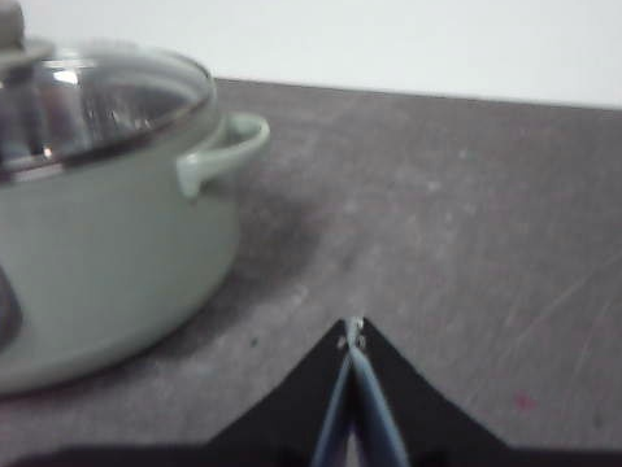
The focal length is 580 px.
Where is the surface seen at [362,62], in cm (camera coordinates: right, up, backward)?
(7.2, 23.8, -80.8)

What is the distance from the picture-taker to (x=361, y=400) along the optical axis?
0.361ft

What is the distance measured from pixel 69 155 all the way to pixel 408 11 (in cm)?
59.2

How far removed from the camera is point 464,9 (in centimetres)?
72.8

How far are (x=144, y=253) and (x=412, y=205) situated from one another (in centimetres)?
27.0

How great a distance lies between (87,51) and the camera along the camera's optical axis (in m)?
0.437

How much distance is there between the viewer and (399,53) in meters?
0.784

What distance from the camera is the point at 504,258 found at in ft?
1.420

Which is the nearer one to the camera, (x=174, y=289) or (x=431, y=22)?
(x=174, y=289)

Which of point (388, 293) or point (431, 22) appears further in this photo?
point (431, 22)

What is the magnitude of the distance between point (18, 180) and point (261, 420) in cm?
22.0

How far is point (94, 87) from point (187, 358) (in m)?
0.222

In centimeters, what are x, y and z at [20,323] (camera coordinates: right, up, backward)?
(-13.6, -4.2, -28.7)

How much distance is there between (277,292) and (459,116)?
1.326 feet

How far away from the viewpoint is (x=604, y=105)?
2.372ft

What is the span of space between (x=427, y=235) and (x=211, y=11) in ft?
1.810

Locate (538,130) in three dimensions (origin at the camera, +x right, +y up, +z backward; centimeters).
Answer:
(25.9, 11.8, -65.1)

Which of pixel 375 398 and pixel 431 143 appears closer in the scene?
pixel 375 398

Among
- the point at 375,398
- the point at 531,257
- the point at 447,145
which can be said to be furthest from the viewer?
the point at 447,145

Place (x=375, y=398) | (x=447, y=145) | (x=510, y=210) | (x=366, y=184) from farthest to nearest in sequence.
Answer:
1. (x=447, y=145)
2. (x=366, y=184)
3. (x=510, y=210)
4. (x=375, y=398)

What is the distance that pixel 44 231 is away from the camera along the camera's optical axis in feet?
0.905

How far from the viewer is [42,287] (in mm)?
285

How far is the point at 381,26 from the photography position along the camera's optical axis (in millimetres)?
775
